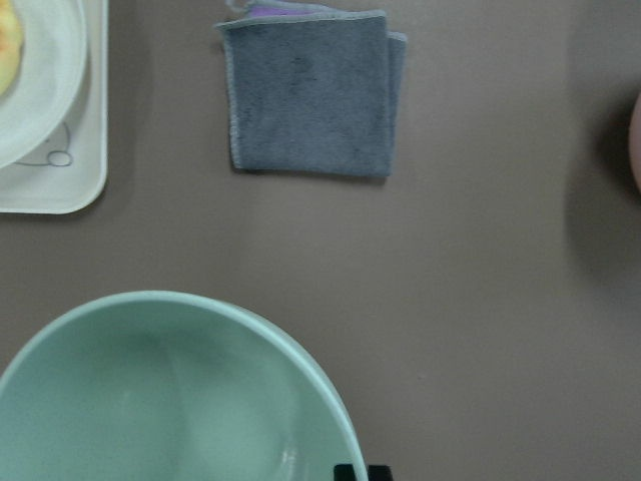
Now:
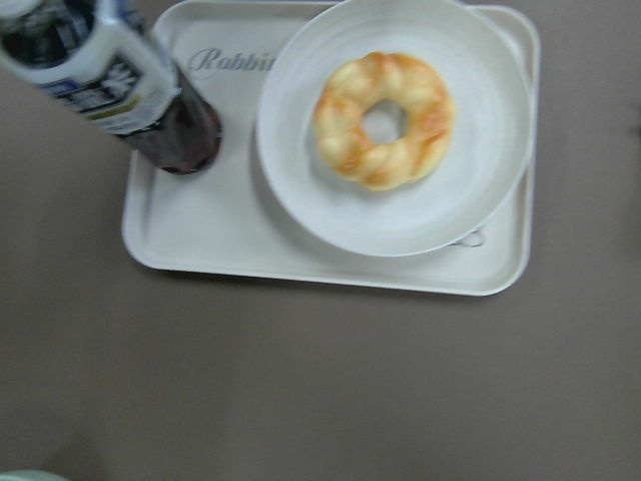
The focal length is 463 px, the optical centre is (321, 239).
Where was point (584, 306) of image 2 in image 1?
[173, 217]
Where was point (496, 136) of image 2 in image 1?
[74, 53]
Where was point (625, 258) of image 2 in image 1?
[210, 170]
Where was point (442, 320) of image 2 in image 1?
[36, 241]
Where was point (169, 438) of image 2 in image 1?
out of view
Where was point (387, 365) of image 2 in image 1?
out of view
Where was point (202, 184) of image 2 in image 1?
out of view
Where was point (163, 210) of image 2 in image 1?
out of view
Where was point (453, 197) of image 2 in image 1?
[35, 118]
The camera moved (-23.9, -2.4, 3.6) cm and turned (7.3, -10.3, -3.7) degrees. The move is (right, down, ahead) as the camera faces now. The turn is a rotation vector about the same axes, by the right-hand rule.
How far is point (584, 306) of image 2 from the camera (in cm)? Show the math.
In image 1: (173, 217)
Lens distortion: small
Corrected for the turn = (173, 217) rotated by (-7.3, 10.3, 3.7) degrees = (260, 269)
Shift in x = 260 - 584 = -324 px
Pixels from centre = 260 - 321 = -61 px
Depth = (focal length * move right - pixels from centre * move ahead) / shift = (463 * (-23.9) - (-61) * 3.6) / (-324) = (-11065.7 - (-219.6)) / (-324) = -10846.1 / (-324) = 33.5 cm
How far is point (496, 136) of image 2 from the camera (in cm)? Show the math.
In image 1: (74, 53)
Lens distortion: small
Corrected for the turn = (74, 53) rotated by (-7.3, 10.3, 3.7) degrees = (189, 118)
Shift in x = 189 - 496 = -307 px
Pixels from centre = 189 - 321 = -132 px
Depth = (focal length * move right - pixels from centre * move ahead) / shift = (463 * (-23.9) - (-132) * 3.6) / (-307) = (-11065.7 - (-475.2)) / (-307) = -10590.5 / (-307) = 34.5 cm
